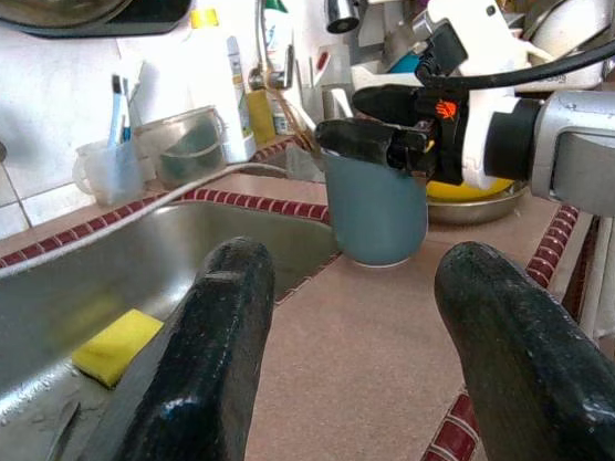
**From the camera, how far is the spot at 449,114 (metres)? A rough figure will do. Answer in a sentence.**
It's about 0.26 metres away.

**Tell me the distance between the camera and the spot at 45,262. In metres, please. A rough figure will do. Tell me briefly.**
0.50 metres.

**From the spot at 116,152, how far is the spot at 385,215 (metres)? A rough figure will do. Tell me briefly.**
Around 0.40 metres, point to point.

**For this photo, is the spot at 521,231 or the spot at 17,88 closer to the camera? Answer in a sentence.**
It looks like the spot at 521,231 is nearer.

**what is distance of the spot at 385,215 to the camera
In metres, please. A rough figure will do. Tell me briefly.**
Maybe 0.34 metres.

**Quick one: the spot at 116,152 or the spot at 225,286, which is farther out from the camera? Answer in a sentence.**
The spot at 116,152 is deeper.

